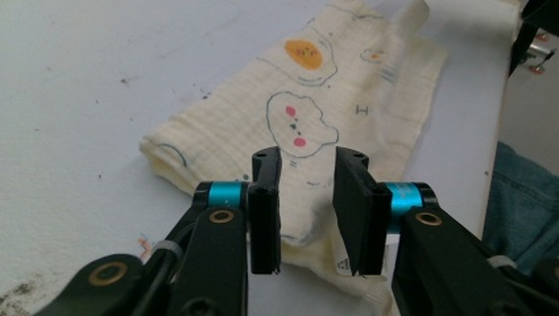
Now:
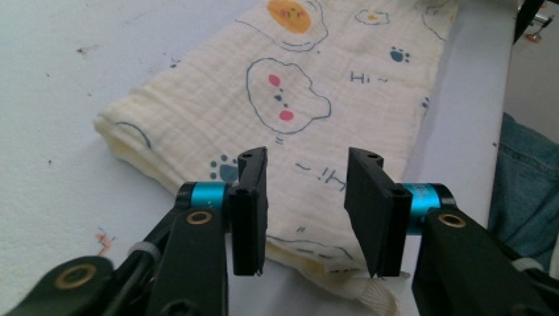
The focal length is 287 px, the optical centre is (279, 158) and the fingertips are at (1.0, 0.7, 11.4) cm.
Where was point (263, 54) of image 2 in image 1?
[281, 88]
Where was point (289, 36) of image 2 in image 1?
[303, 72]
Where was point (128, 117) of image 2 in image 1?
[168, 140]
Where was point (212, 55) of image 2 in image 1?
[238, 89]
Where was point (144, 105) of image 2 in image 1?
[181, 130]
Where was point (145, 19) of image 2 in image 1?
[178, 54]
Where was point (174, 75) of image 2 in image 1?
[206, 106]
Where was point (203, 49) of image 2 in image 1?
[230, 83]
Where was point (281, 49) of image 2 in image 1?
[296, 84]
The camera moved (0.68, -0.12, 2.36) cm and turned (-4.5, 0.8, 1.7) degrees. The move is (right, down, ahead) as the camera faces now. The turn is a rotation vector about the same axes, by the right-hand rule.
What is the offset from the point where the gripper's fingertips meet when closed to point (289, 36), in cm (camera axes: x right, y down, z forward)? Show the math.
In image 1: (303, 72)
Lens distortion: small, but the point shifts too little to triangulate reliably
Depth by eye ≈ 21.2 cm
Right of the camera = (x − centre x) × depth / focal length = (289 − 279) × 21.2 / 287 = 0.7 cm
Down from the camera = (y − centre y) × depth / focal length = (36 − 158) × 21.2 / 287 = -9.0 cm
From the fingertips = (right, down, depth) − fingertips = (0.7, -9.0, 21.2) − (1.0, 0.7, 11.4) = (-0.3, -9.7, 9.8) cm
If I closed now, would that point be between the fingertips? no
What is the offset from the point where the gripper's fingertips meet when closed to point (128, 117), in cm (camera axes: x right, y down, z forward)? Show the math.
In image 1: (168, 140)
Lens distortion: small
Without the rotation = (168, 140) rotated by (4.5, -0.8, -1.7) degrees = (162, 120)
Parallax in x = 162 − 128 = 34 px
Pixels from centre = 162 − 279 = -117 px
Depth = (focal length × move right − pixels from centre × move ahead) / parallax = (287 × 0.68 − (-117) × 2.36) / 34 = (195.16 − (-276.12)) / 34 = 471.28 / 34 = 13.9 cm
Right of the camera = (x − centre x) × depth / focal length = (128 − 279) × 13.9 / 287 = -7.3 cm
Down from the camera = (y − centre y) × depth / focal length = (117 − 158) × 13.9 / 287 = -2.0 cm
From the fingertips = (right, down, depth) − fingertips = (-7.3, -2.0, 13.9) − (1.0, 0.7, 11.4) = (-8.3, -2.7, 2.5) cm
If I closed now, would that point be between the fingertips? no
